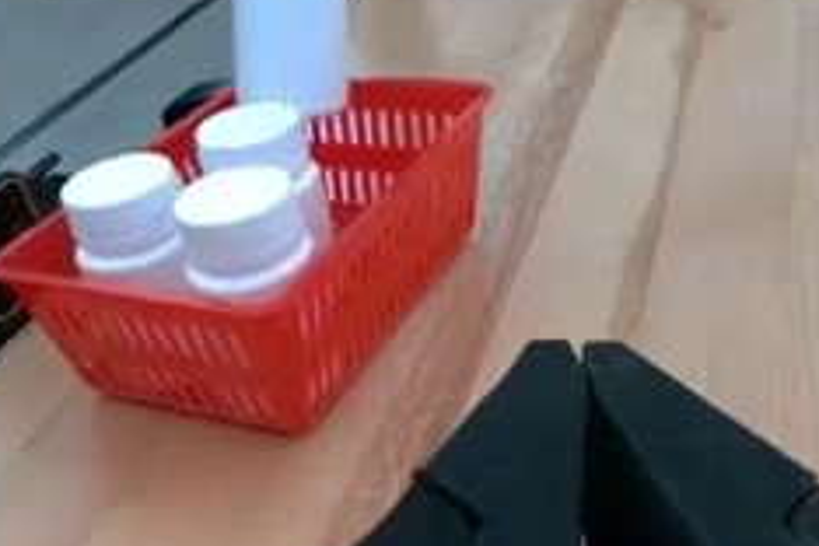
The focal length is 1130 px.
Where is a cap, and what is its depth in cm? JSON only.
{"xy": [239, 218], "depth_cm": 32.9}
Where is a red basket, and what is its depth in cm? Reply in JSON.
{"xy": [232, 362], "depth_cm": 33.2}
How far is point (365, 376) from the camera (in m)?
0.369
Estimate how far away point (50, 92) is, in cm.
297.6
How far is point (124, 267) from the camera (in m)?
0.350
